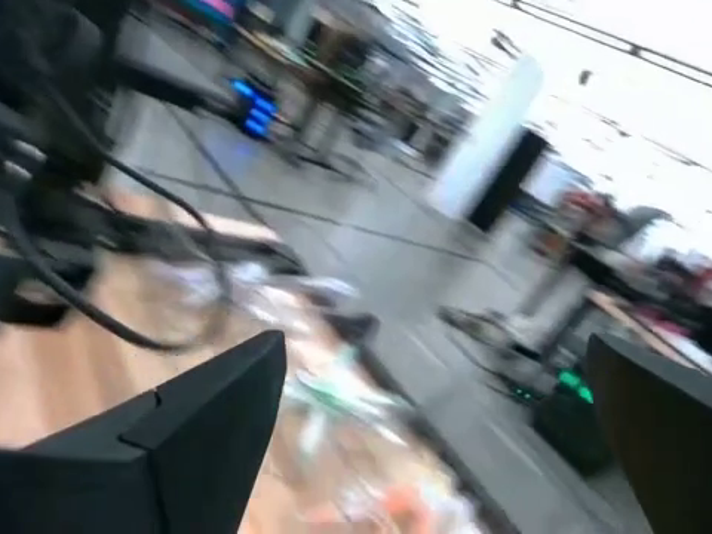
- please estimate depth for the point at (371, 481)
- 51.2 centimeters
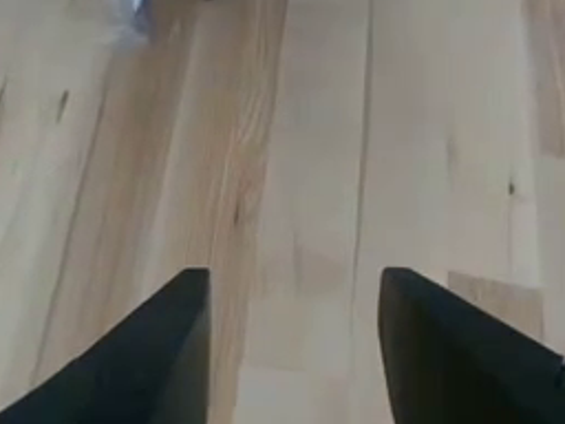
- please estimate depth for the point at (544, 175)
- 36.2 centimeters
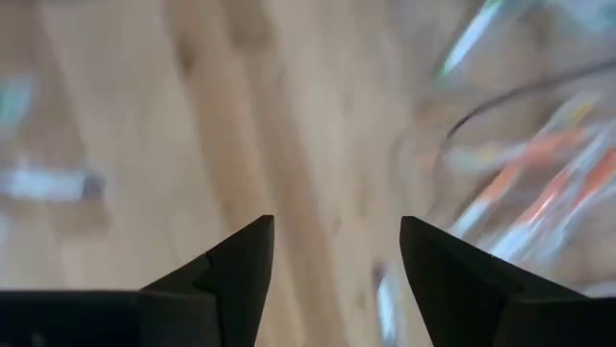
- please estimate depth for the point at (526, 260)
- 27.1 centimeters
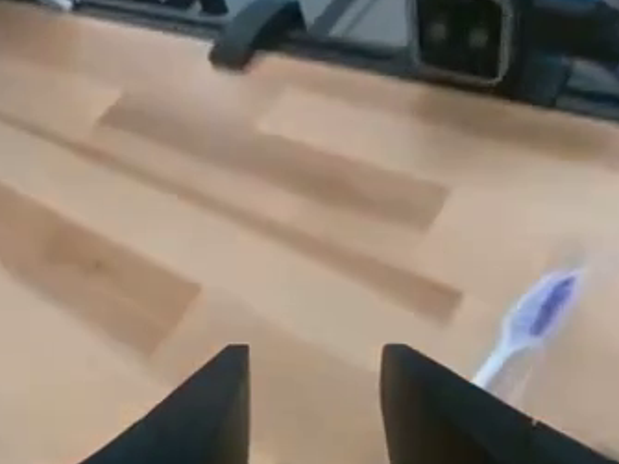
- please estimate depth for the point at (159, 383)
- 23.7 centimeters
